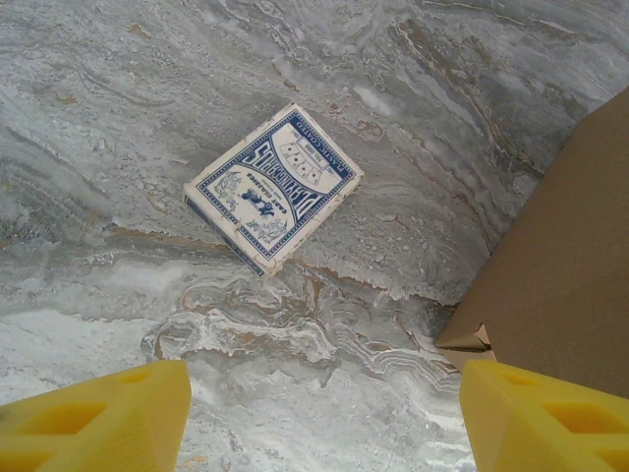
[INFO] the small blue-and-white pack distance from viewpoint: 21.8 cm
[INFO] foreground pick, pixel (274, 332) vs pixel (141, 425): Pixel (141, 425)
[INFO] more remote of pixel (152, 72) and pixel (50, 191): Pixel (152, 72)
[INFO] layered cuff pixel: Can't see any layered cuff
